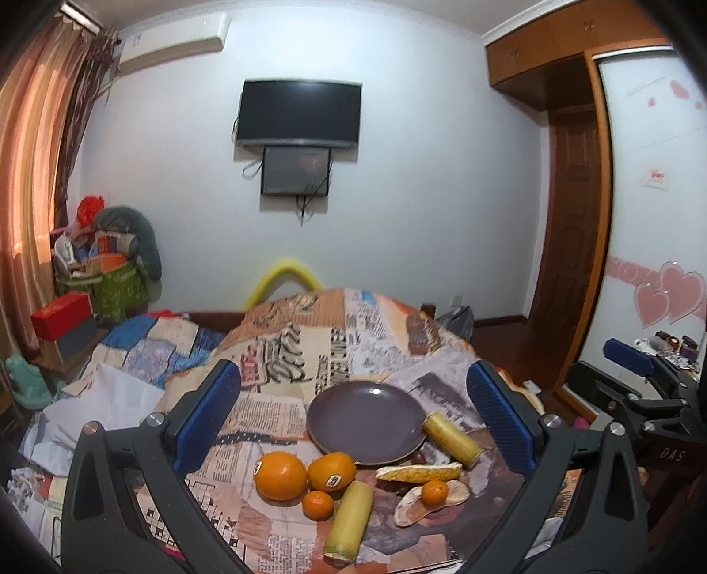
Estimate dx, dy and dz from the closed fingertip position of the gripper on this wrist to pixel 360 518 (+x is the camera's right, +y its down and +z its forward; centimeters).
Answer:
(0.7, 22.0, 8.4)

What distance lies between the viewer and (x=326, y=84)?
1290mm

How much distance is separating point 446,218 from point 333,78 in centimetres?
123.0

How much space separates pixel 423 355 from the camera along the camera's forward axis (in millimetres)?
642

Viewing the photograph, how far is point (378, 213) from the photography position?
1680 mm

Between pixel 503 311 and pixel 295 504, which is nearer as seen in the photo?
pixel 295 504

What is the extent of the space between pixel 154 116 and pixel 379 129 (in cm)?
150.6

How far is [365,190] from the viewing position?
1.61m

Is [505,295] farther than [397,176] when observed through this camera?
Yes

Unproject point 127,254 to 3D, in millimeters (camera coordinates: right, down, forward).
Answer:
(-1352, -181, 1191)

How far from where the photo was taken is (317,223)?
1615 millimetres

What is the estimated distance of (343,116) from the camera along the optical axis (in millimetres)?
1378

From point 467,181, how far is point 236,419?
6.422 feet

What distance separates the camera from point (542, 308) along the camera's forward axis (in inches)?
77.92

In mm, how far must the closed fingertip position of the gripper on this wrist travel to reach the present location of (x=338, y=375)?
454

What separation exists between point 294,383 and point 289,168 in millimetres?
1266

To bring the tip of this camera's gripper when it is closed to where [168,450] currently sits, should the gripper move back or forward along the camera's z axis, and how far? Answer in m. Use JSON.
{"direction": "back", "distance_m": 0.072}

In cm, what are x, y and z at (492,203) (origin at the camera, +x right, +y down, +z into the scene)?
(106.8, -62.6, 183.7)

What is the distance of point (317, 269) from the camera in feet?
5.58

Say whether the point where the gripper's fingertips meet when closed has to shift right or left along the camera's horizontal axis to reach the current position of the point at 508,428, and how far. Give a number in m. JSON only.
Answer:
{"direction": "right", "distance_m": 0.054}

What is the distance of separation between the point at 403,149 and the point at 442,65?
81.7 centimetres

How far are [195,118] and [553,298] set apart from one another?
2.97 m

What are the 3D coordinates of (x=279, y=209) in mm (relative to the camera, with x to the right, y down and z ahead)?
(-449, -448, 1539)

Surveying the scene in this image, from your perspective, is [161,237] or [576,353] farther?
[161,237]

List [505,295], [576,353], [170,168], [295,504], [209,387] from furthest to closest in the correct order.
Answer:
[505,295] > [170,168] > [576,353] > [295,504] > [209,387]

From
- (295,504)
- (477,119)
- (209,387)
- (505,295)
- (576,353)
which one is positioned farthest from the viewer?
(505,295)

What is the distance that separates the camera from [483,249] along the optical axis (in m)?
1.94
